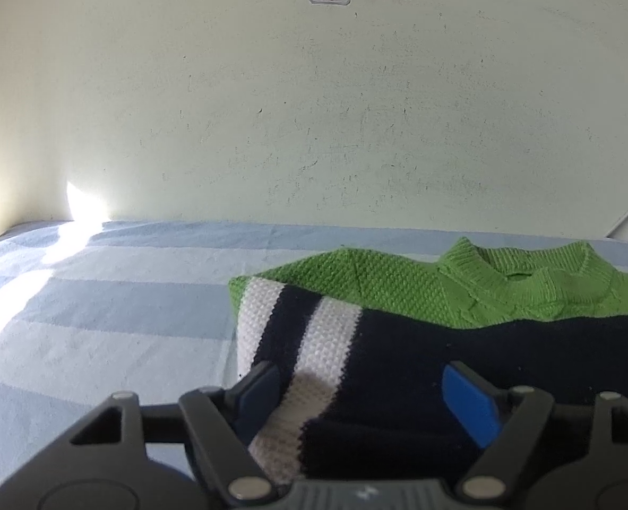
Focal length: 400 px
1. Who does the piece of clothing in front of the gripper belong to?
Can't tell from the photo
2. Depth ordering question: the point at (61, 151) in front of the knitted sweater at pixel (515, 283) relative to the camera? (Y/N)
N.
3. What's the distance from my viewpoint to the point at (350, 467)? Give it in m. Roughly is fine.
Approx. 0.13 metres.
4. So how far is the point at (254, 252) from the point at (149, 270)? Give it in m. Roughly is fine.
Approx. 0.09 metres.
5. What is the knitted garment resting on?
A striped cloth, possibly a bedsheet
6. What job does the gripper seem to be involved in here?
Probably folding or handling clothing
